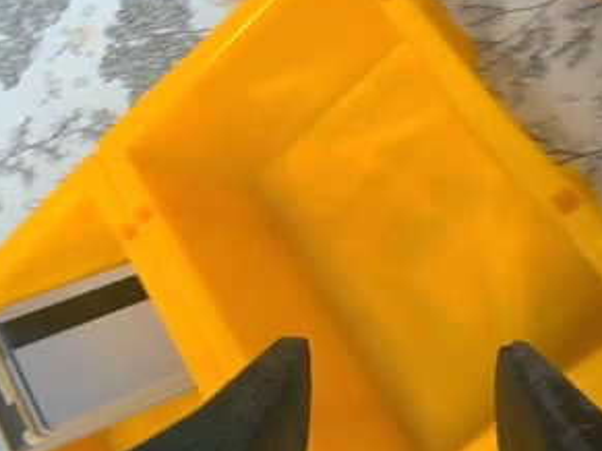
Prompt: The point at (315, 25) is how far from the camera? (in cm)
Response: 31.4

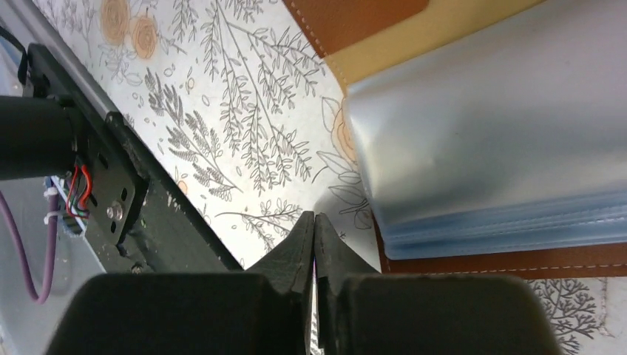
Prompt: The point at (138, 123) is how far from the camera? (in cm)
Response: 22.7

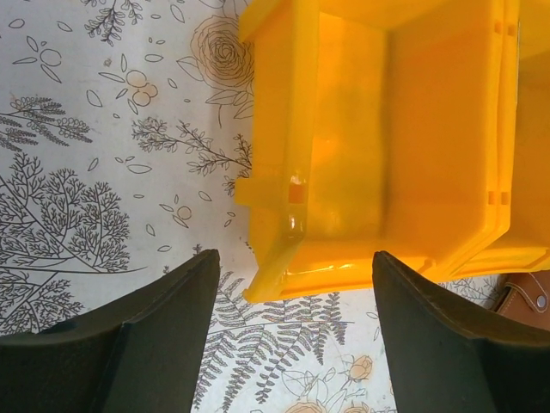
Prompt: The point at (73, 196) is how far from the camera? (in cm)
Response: 18.3

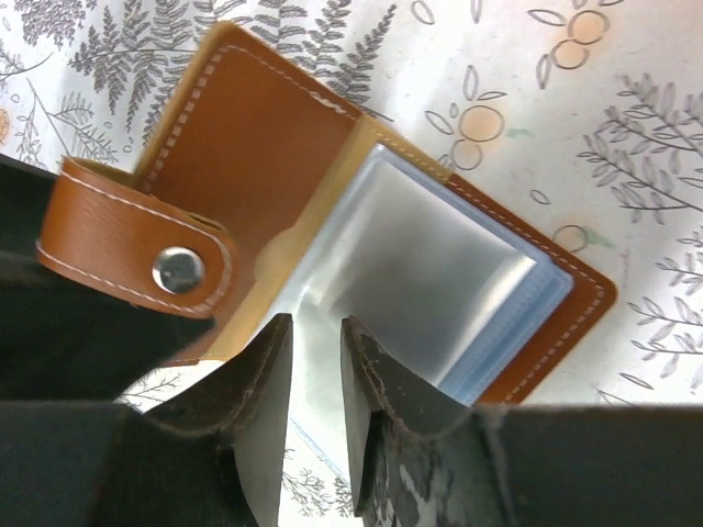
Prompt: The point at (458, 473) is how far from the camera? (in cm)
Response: 3.9

